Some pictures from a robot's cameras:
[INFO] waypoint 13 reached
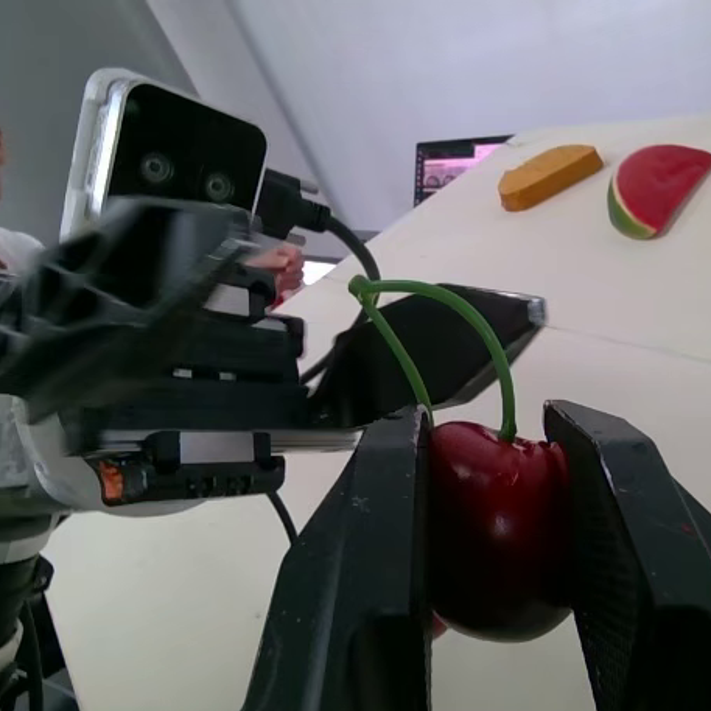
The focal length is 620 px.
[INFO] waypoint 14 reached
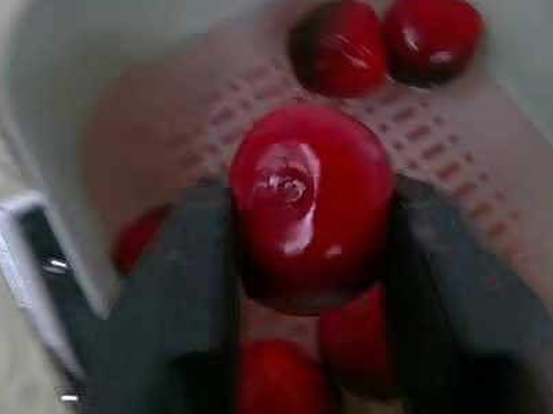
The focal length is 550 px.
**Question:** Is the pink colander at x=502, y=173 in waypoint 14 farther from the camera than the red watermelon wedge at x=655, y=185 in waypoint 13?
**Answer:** no

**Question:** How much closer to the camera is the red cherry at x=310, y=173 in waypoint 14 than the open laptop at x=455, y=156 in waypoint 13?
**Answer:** 1002 millimetres

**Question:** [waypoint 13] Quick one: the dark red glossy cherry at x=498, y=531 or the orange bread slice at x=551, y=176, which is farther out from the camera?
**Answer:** the orange bread slice

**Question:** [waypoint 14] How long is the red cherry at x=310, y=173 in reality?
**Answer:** approximately 34 millimetres

